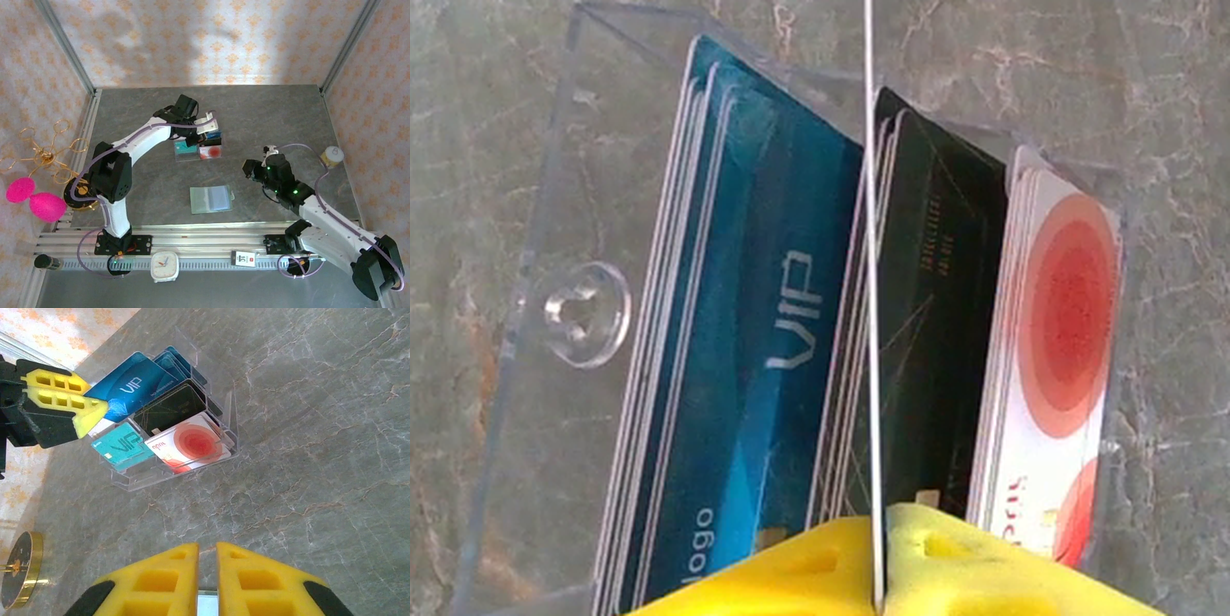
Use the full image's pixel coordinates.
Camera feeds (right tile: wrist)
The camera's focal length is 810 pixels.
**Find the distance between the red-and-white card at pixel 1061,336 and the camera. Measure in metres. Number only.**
0.170

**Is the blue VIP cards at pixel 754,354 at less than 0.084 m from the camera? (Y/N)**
N

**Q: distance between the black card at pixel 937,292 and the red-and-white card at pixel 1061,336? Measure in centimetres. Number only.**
3.4

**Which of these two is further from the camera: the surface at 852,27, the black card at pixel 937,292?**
surface at 852,27

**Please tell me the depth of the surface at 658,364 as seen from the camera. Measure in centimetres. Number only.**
12.4

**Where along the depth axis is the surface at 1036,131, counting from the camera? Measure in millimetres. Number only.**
208

